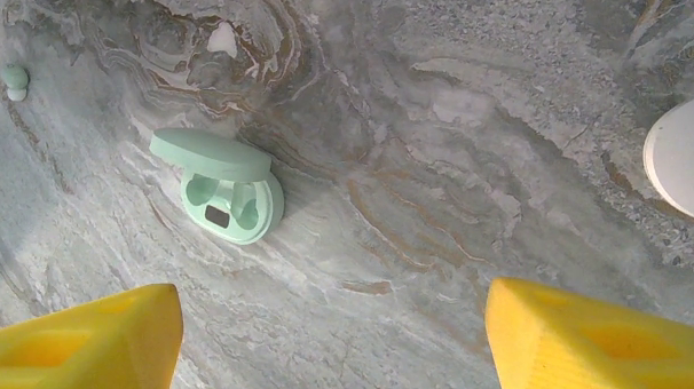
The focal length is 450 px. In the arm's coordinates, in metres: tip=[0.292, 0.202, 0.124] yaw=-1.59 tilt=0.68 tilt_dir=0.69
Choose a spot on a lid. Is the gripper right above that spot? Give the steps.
Lid: pixel (206, 155)
Going straight down, the gripper lands at: (452, 227)
Offset right in the image ≈ -0.089 m
Offset up in the image ≈ 0.032 m
Image right, in the arm's axes = (cos(yaw), sin(yaw)) = (cos(-1.59), sin(-1.59)) = (-0.019, -1.000)
Image up, in the arm's axes = (-sin(yaw), cos(yaw)) = (1.000, -0.019)
Move = offset right · image right + offset up · image up = -0.089 · (-0.019, -1.000) + 0.032 · (1.000, -0.019) = (0.034, 0.088) m
Goal = tip + move = (0.292, 0.202) + (0.034, 0.088) = (0.326, 0.290) m
Distance to move = √(0.034² + 0.088²) = 0.094 m
Lined up (within 0.02 m)? 0.094 ≥ 0.02, so no
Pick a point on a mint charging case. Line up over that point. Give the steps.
Mint charging case: pixel (231, 192)
Going straight down, the gripper lands at: (452, 227)
Offset right in the image ≈ -0.103 m
Offset up in the image ≈ 0.013 m
Image right, in the arm's axes = (cos(yaw), sin(yaw)) = (cos(-1.59), sin(-1.59)) = (-0.019, -1.000)
Image up, in the arm's axes = (-sin(yaw), cos(yaw)) = (1.000, -0.019)
Move = offset right · image right + offset up · image up = -0.103 · (-0.019, -1.000) + 0.013 · (1.000, -0.019) = (0.015, 0.103) m
Goal = tip + move = (0.292, 0.202) + (0.015, 0.103) = (0.307, 0.305) m
Distance to move = √(0.015² + 0.103²) = 0.104 m
Lined up already (within 0.02 m)? 0.104 ≥ 0.02, so no
